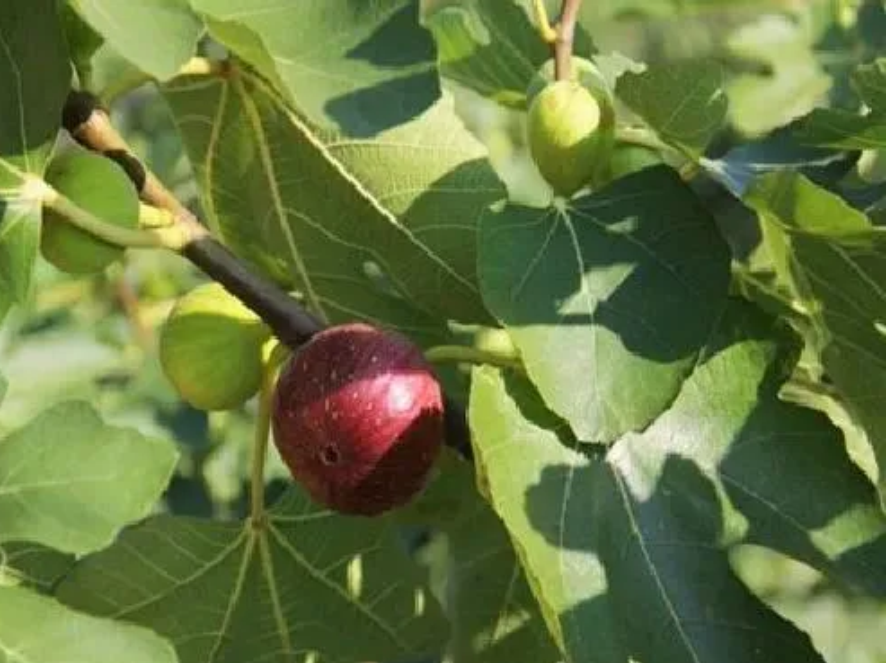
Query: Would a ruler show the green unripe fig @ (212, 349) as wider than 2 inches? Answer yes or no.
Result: no
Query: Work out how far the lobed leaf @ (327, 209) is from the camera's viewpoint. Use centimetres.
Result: 87.8 centimetres
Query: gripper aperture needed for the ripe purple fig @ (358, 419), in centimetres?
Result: 4.2 centimetres
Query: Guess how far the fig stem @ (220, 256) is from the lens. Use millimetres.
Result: 844 millimetres
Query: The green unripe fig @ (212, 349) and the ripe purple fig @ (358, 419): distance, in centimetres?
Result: 5.9 centimetres
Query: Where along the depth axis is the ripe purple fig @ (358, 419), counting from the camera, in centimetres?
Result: 80.9 centimetres
